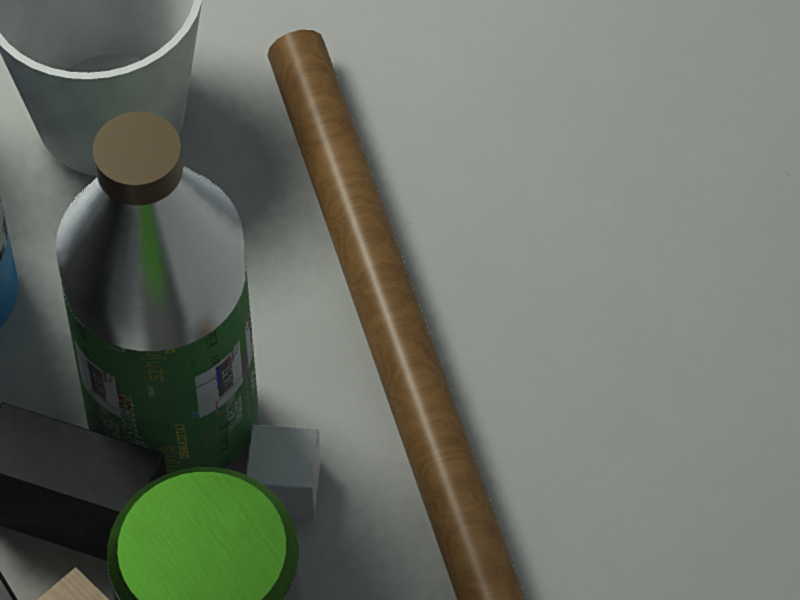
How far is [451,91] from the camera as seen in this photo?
1301 mm

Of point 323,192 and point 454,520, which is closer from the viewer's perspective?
point 454,520

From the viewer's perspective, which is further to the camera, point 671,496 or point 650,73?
point 650,73

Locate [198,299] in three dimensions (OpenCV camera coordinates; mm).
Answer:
(-71, 0, 1082)

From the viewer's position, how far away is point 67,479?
1154mm

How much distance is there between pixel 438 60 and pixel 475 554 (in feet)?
0.811

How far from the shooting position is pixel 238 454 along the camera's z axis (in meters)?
1.193

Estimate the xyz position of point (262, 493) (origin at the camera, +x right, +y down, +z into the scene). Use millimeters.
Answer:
(-48, 67, 1066)

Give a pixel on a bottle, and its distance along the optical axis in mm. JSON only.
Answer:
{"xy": [159, 301], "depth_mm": 1077}

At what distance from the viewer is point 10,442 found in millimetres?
1162

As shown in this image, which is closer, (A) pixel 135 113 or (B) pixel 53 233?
(A) pixel 135 113

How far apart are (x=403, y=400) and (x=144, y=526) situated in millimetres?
169

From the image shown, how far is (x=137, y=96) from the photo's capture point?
1219 mm

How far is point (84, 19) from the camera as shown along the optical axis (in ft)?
4.224

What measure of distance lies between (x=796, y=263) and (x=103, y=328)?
12.39 inches

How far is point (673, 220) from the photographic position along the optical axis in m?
1.268

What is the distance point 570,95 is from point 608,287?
96 mm

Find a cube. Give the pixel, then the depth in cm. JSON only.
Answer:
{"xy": [287, 465], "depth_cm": 118.0}

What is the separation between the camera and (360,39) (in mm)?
1315
